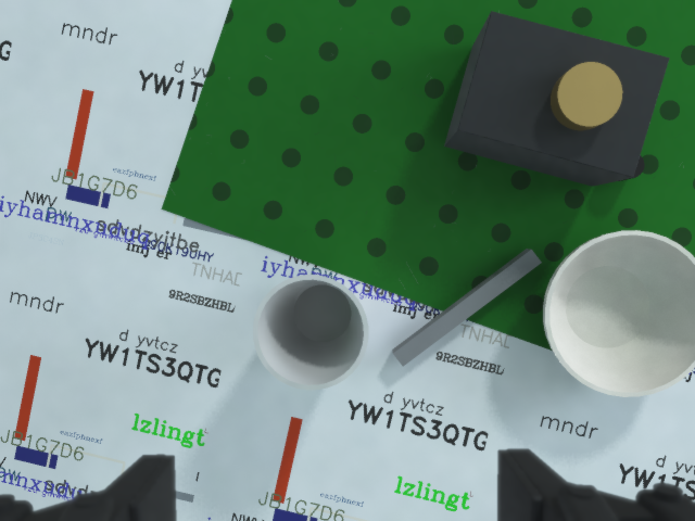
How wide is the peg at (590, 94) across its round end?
about 3.7cm

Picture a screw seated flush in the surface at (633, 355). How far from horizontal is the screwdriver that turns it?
about 47 deg

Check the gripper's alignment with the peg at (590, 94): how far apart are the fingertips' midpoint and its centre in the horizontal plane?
about 19.0cm

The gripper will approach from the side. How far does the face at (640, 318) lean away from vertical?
about 87 deg

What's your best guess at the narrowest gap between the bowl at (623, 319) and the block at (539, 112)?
about 3.2cm

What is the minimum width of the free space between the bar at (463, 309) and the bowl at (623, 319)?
about 1.2cm

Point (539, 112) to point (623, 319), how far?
about 16.7cm

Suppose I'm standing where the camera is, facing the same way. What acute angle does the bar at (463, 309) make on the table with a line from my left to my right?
about 38 deg

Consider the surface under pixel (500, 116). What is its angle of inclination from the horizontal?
about 0 deg

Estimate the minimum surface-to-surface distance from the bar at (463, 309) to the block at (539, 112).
about 5.5cm

